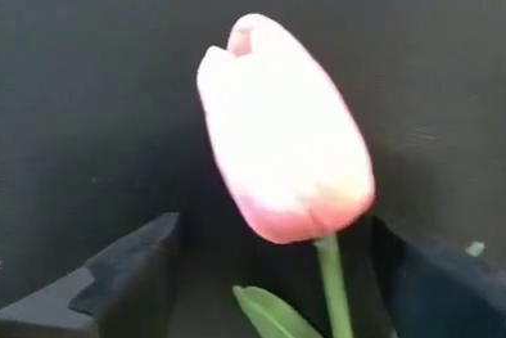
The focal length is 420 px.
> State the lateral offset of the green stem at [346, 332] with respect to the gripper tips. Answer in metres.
0.015 metres to the right
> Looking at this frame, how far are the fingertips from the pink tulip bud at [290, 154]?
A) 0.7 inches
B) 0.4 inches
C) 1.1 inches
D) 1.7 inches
D
